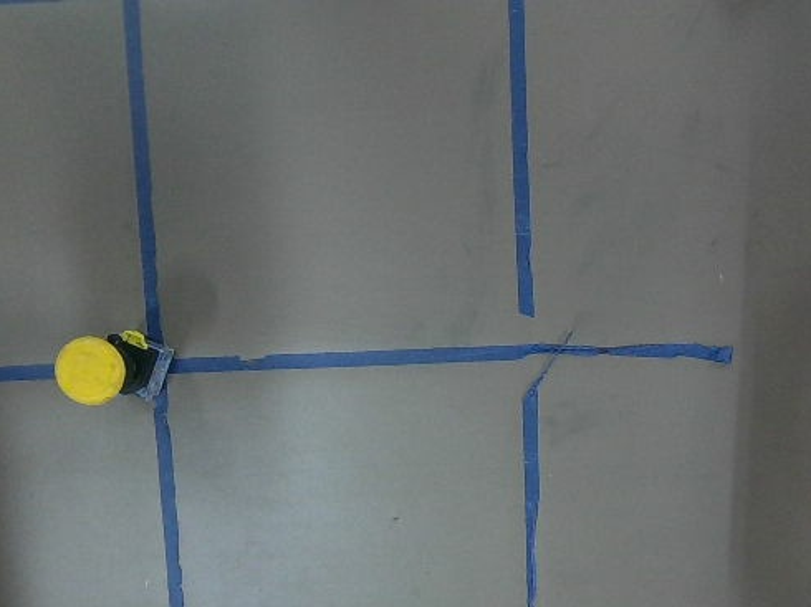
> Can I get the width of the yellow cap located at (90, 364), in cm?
Approximately 3.8 cm.
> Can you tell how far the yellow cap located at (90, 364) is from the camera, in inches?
That's 16.8 in.
